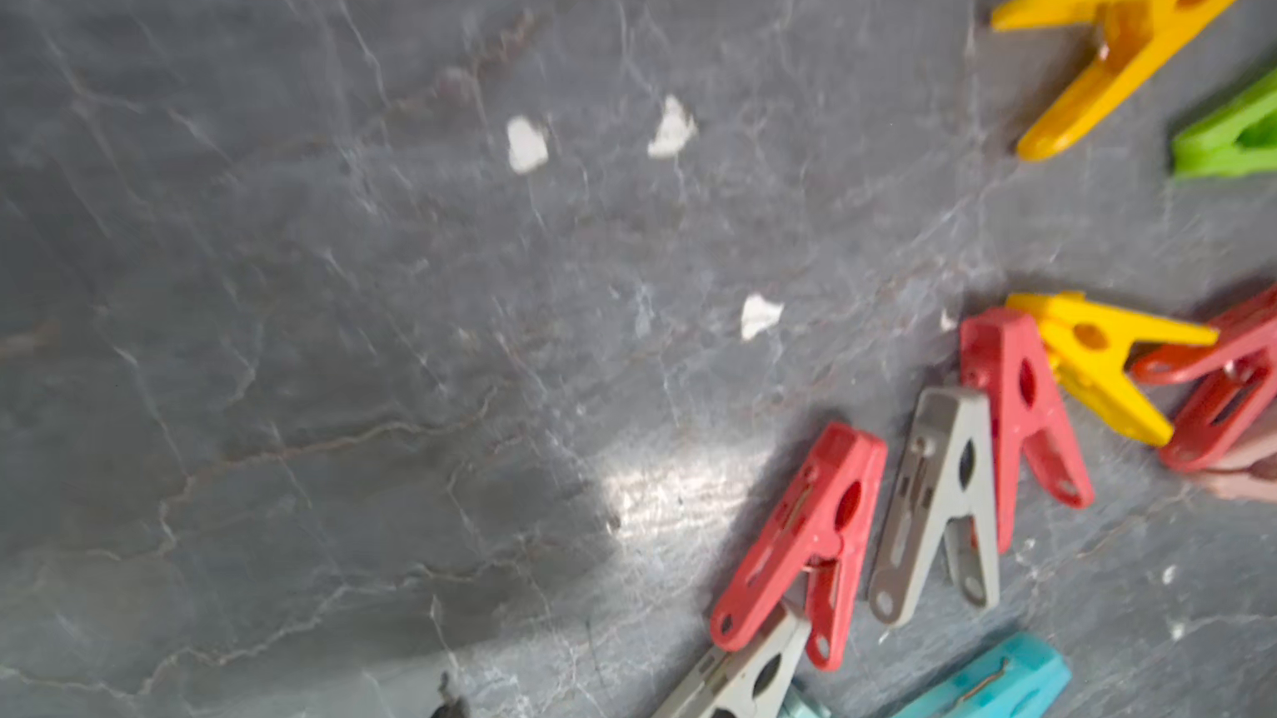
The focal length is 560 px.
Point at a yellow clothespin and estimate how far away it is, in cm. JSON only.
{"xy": [1091, 335], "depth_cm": 13.2}
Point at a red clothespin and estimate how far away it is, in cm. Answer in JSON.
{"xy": [819, 530], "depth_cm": 12.4}
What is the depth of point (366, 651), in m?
0.122
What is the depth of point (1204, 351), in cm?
13.7
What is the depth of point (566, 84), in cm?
10.6
